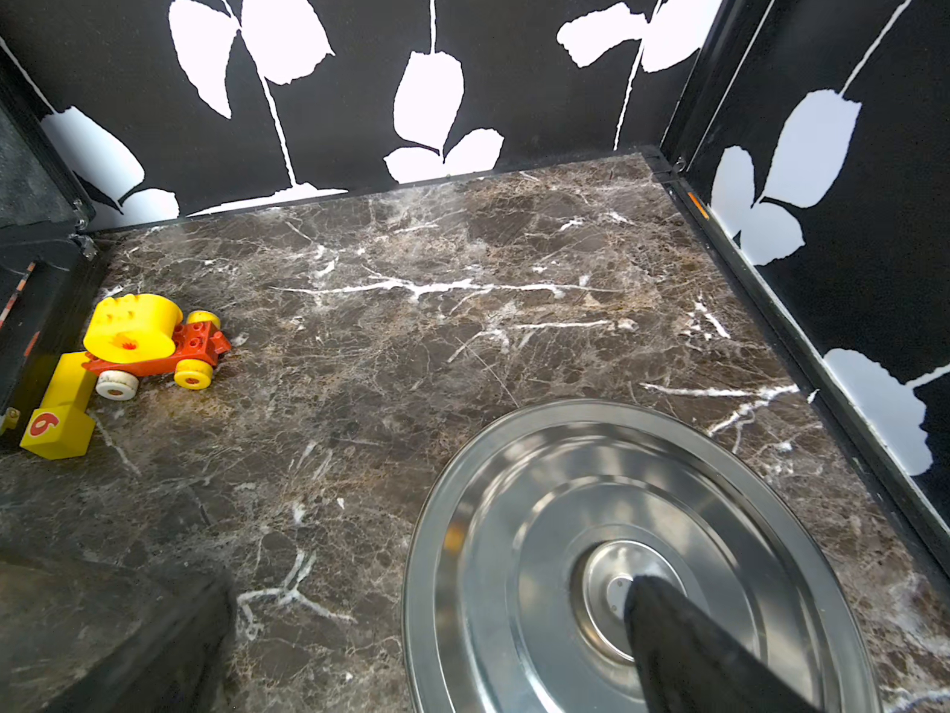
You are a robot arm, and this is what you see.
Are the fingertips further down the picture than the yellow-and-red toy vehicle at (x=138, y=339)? Yes
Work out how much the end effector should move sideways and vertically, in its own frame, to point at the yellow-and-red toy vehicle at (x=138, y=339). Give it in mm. Left by 221 millimetres and down by 37 millimetres
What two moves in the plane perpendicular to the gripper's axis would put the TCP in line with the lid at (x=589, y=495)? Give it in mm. Right by 107 millimetres and down by 106 millimetres
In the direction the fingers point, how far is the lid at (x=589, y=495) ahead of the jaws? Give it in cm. 14.1 centimetres
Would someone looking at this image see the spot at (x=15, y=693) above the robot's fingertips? No
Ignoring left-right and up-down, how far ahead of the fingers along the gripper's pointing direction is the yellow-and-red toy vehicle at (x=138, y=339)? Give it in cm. 21.9 centimetres
